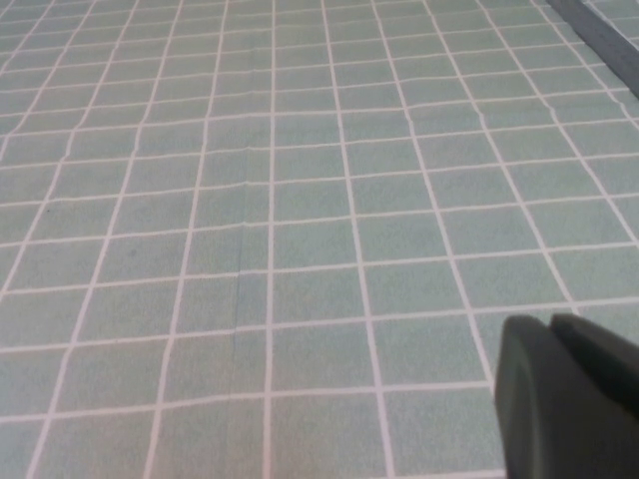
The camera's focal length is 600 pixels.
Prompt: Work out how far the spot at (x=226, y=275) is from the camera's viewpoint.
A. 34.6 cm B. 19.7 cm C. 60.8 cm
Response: A.

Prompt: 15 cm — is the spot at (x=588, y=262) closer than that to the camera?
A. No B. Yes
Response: A.

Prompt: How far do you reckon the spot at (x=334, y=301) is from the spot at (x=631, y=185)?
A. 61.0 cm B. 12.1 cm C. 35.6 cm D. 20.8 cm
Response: D.

